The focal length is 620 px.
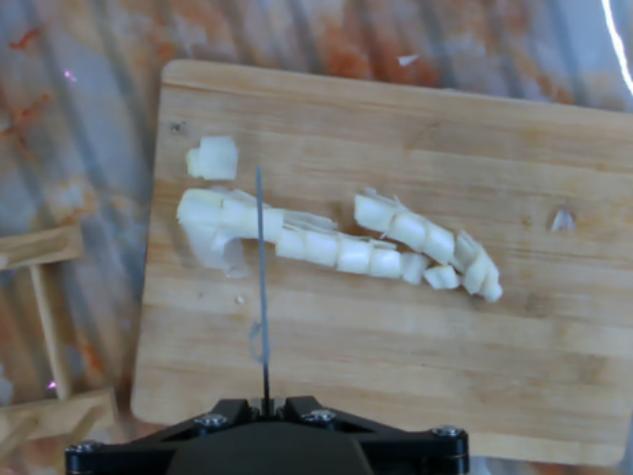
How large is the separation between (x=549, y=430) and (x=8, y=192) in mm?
396

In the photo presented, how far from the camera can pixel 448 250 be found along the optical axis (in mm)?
396

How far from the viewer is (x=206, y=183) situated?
0.391 m

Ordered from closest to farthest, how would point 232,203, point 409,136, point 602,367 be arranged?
point 232,203 → point 409,136 → point 602,367

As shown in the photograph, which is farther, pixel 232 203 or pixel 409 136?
pixel 409 136

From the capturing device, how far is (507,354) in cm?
42.4

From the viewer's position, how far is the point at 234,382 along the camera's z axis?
408 millimetres

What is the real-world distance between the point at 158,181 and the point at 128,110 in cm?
5.4

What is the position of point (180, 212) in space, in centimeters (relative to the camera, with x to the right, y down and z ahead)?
(-8.3, -1.6, 37.5)

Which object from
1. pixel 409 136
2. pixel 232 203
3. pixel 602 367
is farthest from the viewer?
pixel 602 367

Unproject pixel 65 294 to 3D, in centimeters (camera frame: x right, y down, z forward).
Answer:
(-16.9, 3.8, 40.6)

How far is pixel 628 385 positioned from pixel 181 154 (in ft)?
1.103

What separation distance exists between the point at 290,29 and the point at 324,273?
0.526ft

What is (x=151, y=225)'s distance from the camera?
0.391m

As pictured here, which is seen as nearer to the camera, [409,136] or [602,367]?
[409,136]

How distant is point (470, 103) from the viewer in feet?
1.326

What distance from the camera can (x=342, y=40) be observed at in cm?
40.9

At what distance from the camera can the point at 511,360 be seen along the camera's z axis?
0.425 meters

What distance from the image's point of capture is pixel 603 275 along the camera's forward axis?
0.424 metres

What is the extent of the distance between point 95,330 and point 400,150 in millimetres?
236

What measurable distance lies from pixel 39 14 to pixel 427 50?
25.1 centimetres

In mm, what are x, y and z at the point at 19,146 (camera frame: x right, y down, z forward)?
(-193, -60, 394)
